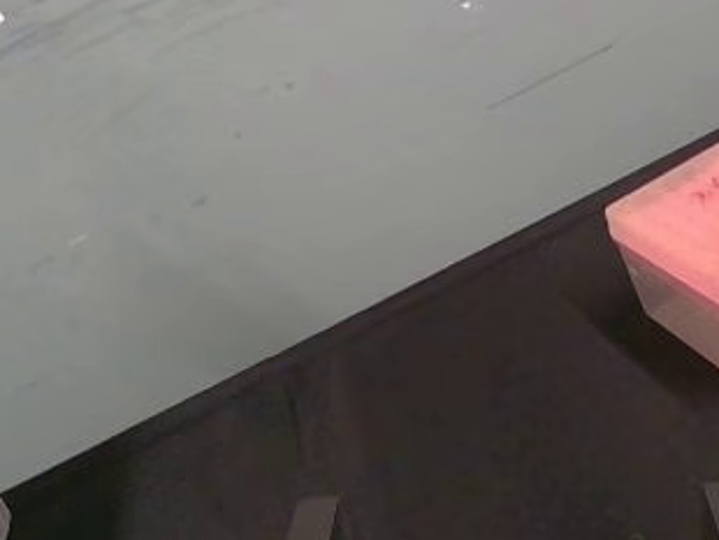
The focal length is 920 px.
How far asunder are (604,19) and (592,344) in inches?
15.90

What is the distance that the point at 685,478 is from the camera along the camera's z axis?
0.927 ft

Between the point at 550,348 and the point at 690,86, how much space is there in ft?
1.46

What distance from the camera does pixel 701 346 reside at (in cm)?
31.0

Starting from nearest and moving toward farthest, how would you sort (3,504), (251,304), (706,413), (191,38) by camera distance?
(706,413)
(3,504)
(191,38)
(251,304)

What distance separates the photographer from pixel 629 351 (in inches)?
13.48

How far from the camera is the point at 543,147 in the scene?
71.7 cm

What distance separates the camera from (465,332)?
400 mm

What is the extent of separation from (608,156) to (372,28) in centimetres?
22.7

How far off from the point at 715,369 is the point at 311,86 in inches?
16.34

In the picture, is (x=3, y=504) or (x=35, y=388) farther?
(x=35, y=388)

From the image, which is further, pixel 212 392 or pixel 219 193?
pixel 219 193

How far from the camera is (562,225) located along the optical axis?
0.43m

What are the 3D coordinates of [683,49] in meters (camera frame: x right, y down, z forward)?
(0.261, -0.177, 0.705)

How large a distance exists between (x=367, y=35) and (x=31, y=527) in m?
0.38

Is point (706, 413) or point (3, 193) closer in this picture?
point (706, 413)

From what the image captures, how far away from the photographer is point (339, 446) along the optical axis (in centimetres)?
38.0

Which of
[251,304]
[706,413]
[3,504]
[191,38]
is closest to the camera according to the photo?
[706,413]

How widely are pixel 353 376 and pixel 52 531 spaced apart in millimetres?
142

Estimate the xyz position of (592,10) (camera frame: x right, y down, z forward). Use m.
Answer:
(0.178, -0.199, 0.674)

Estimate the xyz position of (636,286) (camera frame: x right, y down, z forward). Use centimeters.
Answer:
(11.0, 0.7, 35.6)

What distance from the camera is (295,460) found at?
386 mm

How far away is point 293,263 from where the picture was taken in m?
0.72
